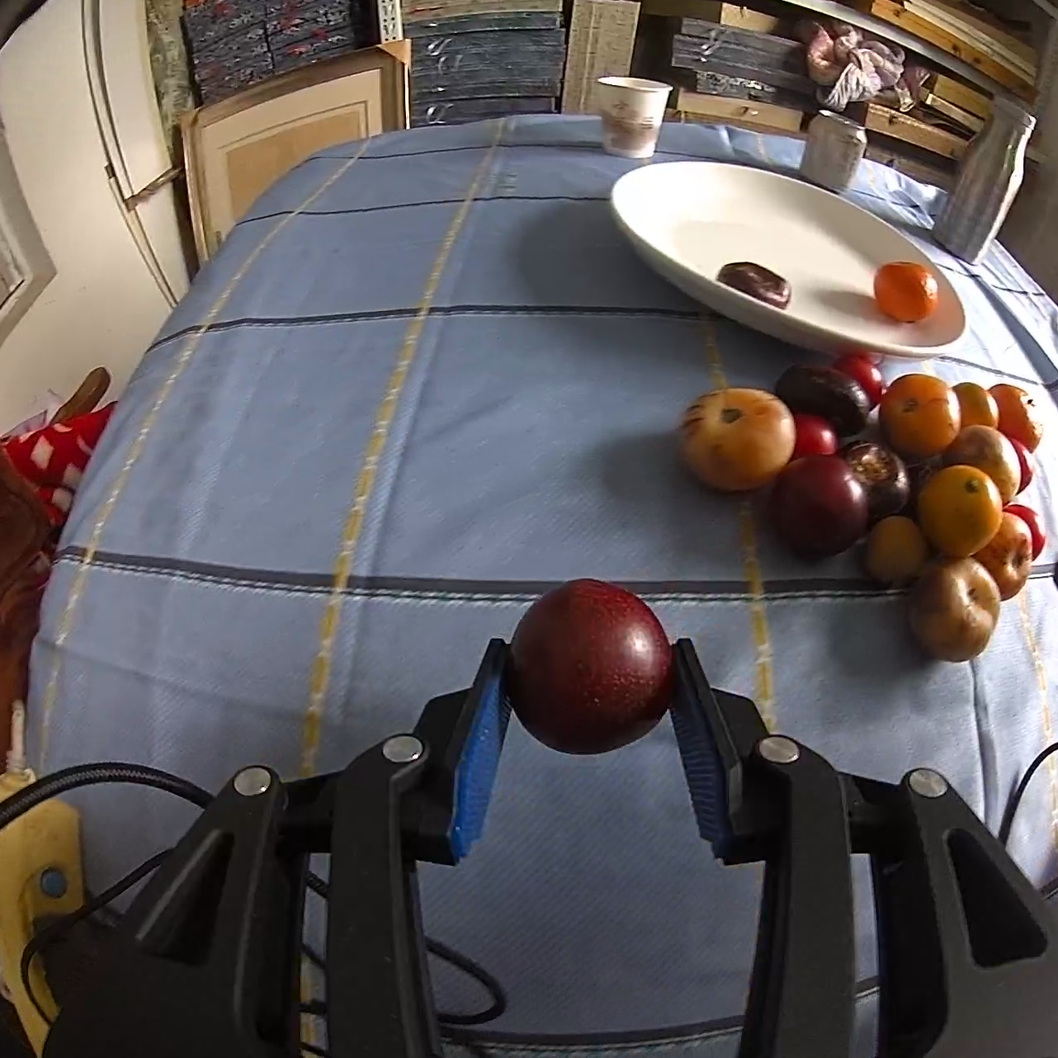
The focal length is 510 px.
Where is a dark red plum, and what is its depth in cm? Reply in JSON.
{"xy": [592, 667], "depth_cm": 10.2}
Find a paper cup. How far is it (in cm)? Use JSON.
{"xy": [634, 114], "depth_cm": 36.8}
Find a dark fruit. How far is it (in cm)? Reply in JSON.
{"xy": [755, 283], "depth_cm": 23.8}
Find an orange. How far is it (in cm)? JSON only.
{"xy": [906, 291], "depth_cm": 24.8}
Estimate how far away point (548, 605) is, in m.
0.111
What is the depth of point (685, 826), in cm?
14.1
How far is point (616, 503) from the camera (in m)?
0.201
